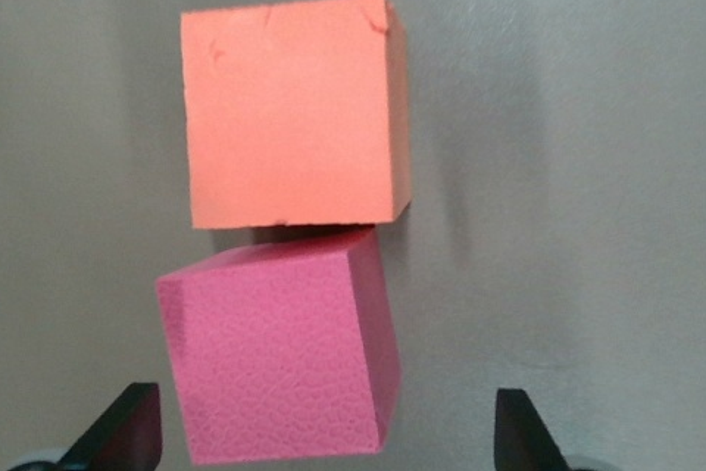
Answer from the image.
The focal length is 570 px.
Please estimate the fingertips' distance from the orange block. around 9.5 cm
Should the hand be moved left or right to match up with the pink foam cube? left
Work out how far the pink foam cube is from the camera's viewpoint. around 16.6 cm
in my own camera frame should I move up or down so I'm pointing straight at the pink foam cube up
